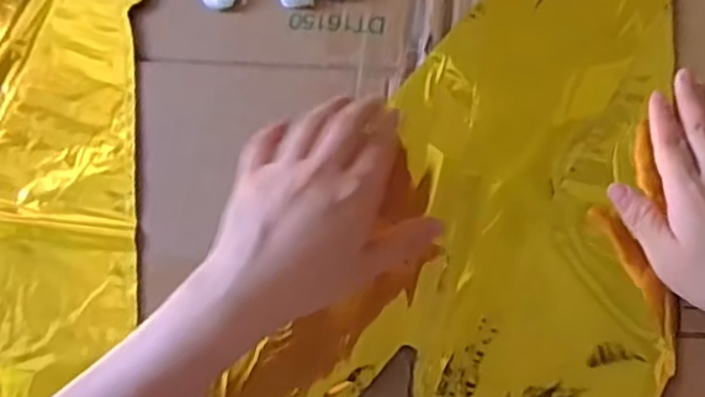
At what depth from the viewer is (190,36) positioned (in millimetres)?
527

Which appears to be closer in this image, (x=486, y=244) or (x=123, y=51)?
(x=486, y=244)

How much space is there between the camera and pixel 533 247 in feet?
1.405

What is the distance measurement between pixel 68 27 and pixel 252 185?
214 millimetres

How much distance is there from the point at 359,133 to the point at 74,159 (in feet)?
0.666

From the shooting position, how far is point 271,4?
0.523 meters

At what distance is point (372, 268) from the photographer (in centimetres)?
40.0

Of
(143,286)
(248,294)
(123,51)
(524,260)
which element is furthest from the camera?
(123,51)

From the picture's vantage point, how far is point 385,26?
1.644 feet

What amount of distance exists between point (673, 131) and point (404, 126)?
6.63 inches

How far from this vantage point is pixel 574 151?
43.8 centimetres

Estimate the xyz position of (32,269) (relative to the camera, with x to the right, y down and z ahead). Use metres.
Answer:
(-0.190, 0.045, 0.493)

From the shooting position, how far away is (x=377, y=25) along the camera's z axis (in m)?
0.503

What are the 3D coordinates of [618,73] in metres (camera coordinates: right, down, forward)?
(0.170, -0.081, 0.446)

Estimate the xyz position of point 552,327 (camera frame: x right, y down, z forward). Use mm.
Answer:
(119, 77, 416)

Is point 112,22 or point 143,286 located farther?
point 112,22

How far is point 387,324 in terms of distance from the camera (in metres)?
0.442

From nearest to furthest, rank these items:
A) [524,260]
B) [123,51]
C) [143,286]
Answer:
[524,260]
[143,286]
[123,51]

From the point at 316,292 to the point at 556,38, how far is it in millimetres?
229

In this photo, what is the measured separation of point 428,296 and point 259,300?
111mm

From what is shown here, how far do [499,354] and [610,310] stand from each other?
71 mm

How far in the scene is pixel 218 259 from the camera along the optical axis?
38.6 centimetres

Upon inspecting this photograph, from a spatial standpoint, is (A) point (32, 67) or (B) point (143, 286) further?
(A) point (32, 67)
